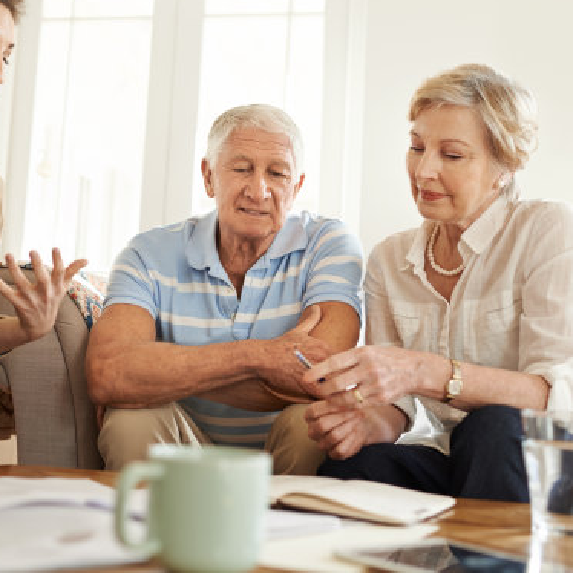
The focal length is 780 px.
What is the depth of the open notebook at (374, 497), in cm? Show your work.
Opposite edges: (270, 483), (445, 512)
Actual span ≈ 20.7 cm
Span in the image = √((445 - 270)² + (512 - 483)²) = 177 px
Depth = focal length × actual span / span in the image = 780 × 20.7 / 177 = 91.2 cm
